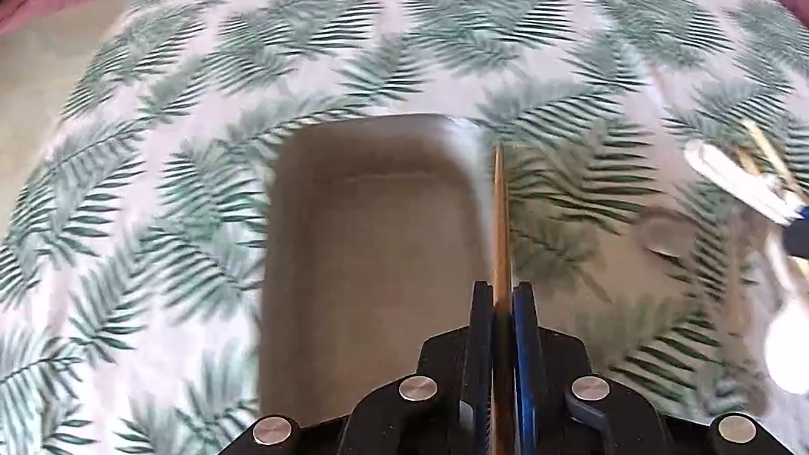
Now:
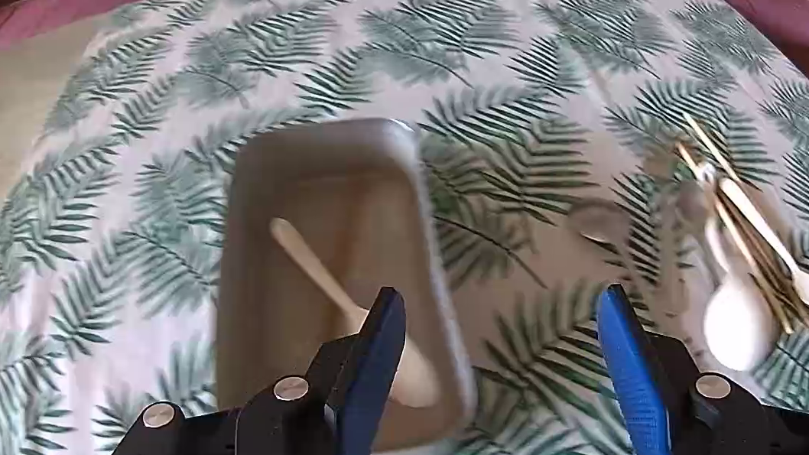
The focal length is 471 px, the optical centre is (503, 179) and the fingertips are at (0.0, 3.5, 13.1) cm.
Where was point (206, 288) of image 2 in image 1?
[241, 294]
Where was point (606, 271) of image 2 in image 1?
[671, 287]
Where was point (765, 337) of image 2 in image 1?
out of view
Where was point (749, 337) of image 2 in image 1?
out of view
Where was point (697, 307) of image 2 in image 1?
[760, 326]
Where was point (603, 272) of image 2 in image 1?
[667, 288]
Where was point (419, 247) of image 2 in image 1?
[477, 255]
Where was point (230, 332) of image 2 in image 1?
[272, 343]
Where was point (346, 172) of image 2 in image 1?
[397, 170]
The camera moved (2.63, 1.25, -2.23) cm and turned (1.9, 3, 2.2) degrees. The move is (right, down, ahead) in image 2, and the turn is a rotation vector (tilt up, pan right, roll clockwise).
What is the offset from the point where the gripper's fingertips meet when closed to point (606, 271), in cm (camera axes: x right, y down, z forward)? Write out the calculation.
Same point in image 1: (671, 287)
Lens distortion: too large to triangulate
Depth ~ 31.0 cm
Right of the camera ~ 7.0 cm
Down from the camera ~ 6.3 cm
Offset = (right, down, depth) - fingertips = (7.0, 6.3, 31.0) - (0.0, 3.5, 13.1) = (7.0, 2.8, 17.9) cm
Is that point where the fingertips would close? no
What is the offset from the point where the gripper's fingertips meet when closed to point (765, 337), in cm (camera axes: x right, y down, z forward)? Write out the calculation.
Same point in image 1: out of view, so can't triangulate
Depth ~ 26.5 cm
Right of the camera ~ 17.4 cm
Down from the camera ~ 10.5 cm
Offset = (right, down, depth) - fingertips = (17.4, 10.5, 26.5) - (0.0, 3.5, 13.1) = (17.4, 7.0, 13.4) cm
Is that point where the fingertips would close? no
